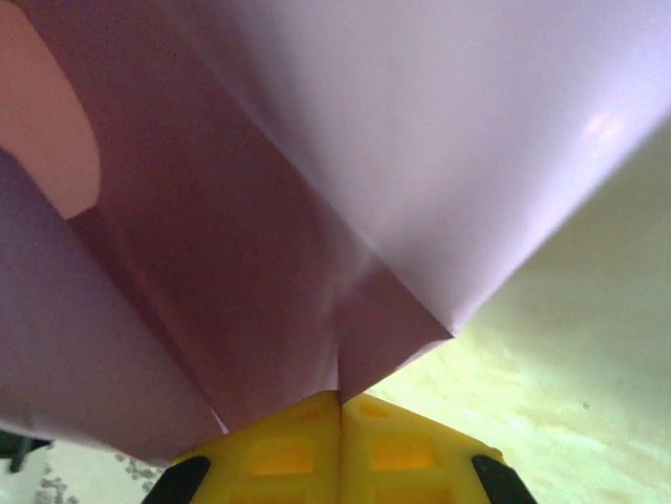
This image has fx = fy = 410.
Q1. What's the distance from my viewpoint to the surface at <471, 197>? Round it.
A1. Depth: 8 cm.

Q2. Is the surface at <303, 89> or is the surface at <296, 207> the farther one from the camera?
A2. The surface at <296, 207> is more distant.

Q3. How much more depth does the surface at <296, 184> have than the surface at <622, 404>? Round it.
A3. 2 cm.

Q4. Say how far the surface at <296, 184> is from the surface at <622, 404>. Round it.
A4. Estimated: 9 cm.

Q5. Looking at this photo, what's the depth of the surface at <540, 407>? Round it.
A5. 11 cm or so.

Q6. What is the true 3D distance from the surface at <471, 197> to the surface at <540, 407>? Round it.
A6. Looks like 7 cm.

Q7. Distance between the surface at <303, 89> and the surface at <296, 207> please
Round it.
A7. It's about 3 cm.

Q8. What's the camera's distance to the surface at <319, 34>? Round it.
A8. I'd estimate 8 cm.

